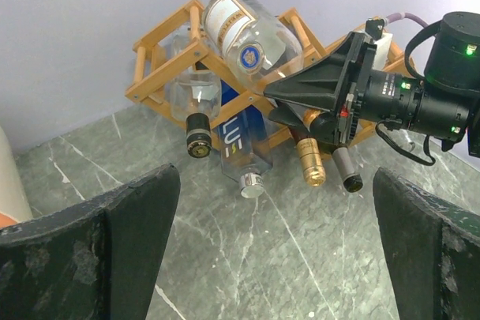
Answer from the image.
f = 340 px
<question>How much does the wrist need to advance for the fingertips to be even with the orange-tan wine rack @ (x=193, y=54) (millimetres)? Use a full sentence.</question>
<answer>To be level with the orange-tan wine rack @ (x=193, y=54), the gripper must still advance 259mm.</answer>
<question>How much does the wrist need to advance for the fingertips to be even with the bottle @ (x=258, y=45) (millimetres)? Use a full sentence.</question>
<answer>To be level with the bottle @ (x=258, y=45), the gripper must still advance 260mm.</answer>
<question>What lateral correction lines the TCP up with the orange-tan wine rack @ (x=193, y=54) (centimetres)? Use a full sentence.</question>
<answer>Measured sideways from the fingers, the position of the orange-tan wine rack @ (x=193, y=54) is 11.5cm to the left.</answer>
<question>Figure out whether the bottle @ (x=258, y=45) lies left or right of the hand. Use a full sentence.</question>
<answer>Compared with the jaws, the bottle @ (x=258, y=45) is off to the left.</answer>
